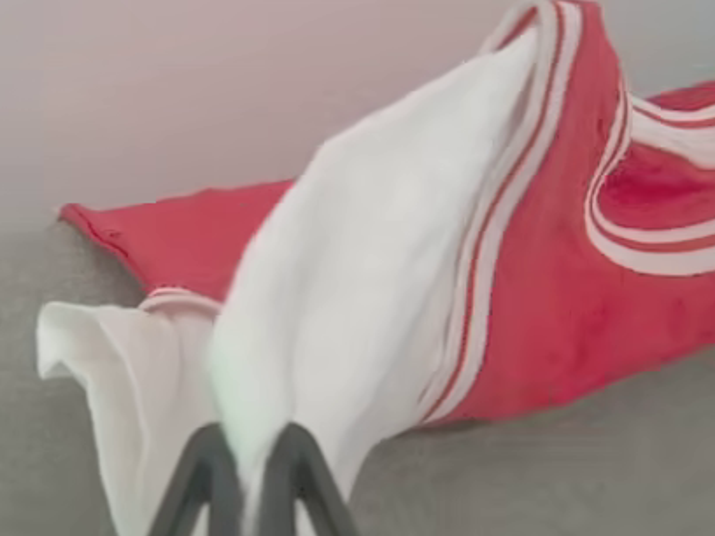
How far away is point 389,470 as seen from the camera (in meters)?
0.24

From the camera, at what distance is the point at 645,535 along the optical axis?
0.24 metres

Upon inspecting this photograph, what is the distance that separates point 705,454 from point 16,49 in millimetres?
330

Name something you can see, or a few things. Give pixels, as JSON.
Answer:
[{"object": "jersey", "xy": [689, 207]}]

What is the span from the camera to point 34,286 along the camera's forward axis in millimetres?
287

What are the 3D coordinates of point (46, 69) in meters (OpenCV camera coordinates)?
(-0.149, -0.095, 0.402)

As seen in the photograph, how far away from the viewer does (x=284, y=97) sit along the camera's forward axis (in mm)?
466

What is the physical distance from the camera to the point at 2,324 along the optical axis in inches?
10.74

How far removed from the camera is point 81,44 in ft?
1.32

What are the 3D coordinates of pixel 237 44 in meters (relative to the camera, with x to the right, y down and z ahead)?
(-0.061, -0.112, 0.433)

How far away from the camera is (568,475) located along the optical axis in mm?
247

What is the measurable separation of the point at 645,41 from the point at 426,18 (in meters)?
0.15

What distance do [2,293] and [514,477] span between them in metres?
0.18

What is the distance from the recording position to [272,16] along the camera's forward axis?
429 mm
